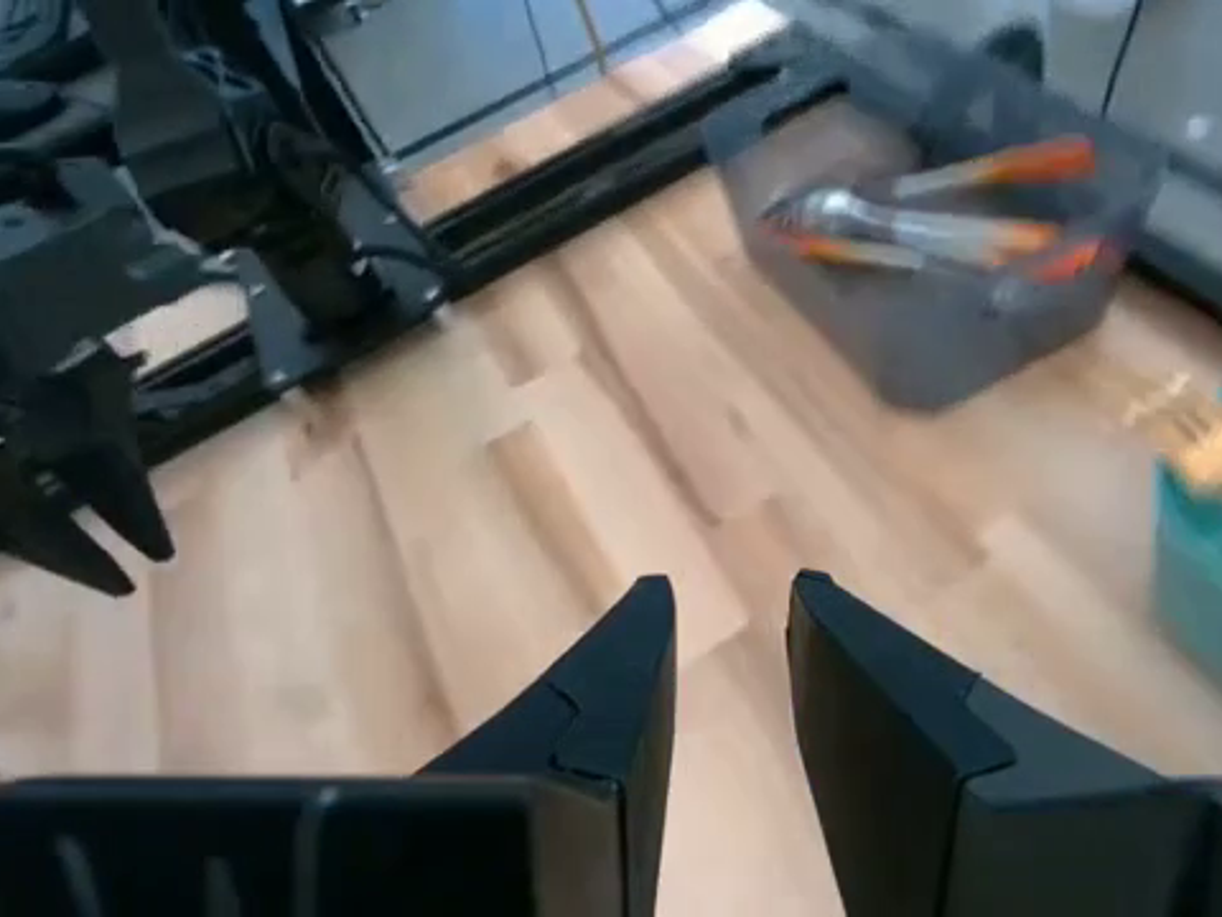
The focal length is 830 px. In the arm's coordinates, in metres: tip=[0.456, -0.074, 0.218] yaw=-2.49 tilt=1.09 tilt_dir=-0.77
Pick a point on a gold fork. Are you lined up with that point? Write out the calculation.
Gold fork: pixel (1195, 429)
Going straight down, the gripper lands: below the picture
Offset right in the picture ≈ 0.128 m
Offset up in the picture ≈ 0.124 m
Picture right, in the arm's axes = (cos(yaw), sin(yaw)) = (cos(-2.49), sin(-2.49)) = (-0.795, -0.606)
Picture up, in the arm's axes = (-sin(yaw), cos(yaw)) = (0.606, -0.795)
Move = offset right × picture right + offset up × picture up = 0.128 × (-0.795, -0.606) + 0.124 × (0.606, -0.795) = (-0.027, -0.176) m
Goal = tip + move = (0.456, -0.074) + (-0.027, -0.176) = (0.429, -0.250) m
Length of the move = √((-0.027)² + (-0.176)²) = 0.178 m
Lined up (within 0.02 m)? 0.178 ≥ 0.02, so no
